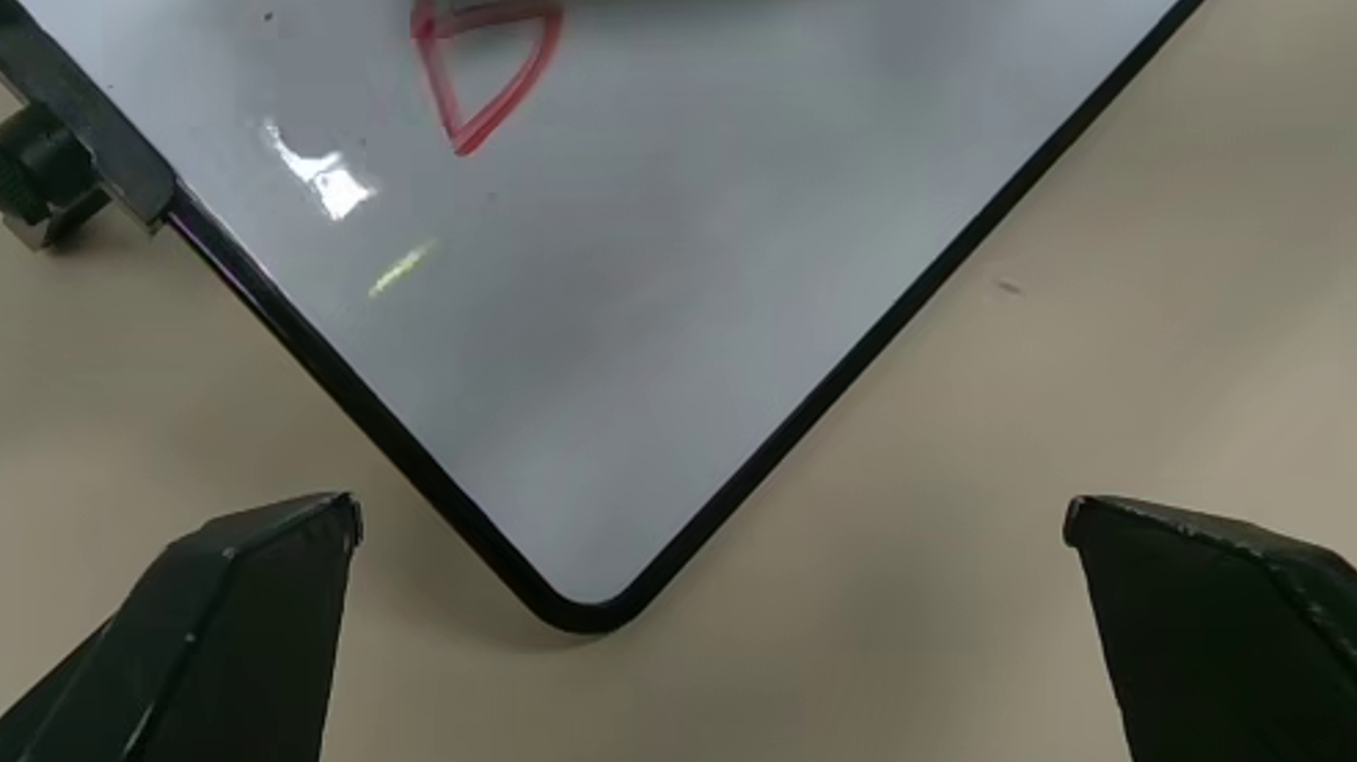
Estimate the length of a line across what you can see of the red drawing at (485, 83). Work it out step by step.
Physical size ≈ 2.2 cm
Endpoints: (484, 142), (487, 4)
Size in the image = √((487 − 484)² + (142 − 4)²) = 138 px
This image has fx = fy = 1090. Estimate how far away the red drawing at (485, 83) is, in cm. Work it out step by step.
Distance from the camera = focal length × physical size ÷ size in the image = 1090 × 2.2 ÷ 138 = 17.4 cm
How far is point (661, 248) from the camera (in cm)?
17.8
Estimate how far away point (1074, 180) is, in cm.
21.0
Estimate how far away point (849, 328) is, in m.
0.19
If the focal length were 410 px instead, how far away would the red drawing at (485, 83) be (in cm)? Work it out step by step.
Distance from the camera = focal length × physical size ÷ size in the image = 410 × 2.2 ÷ 138 = 6.5 cm
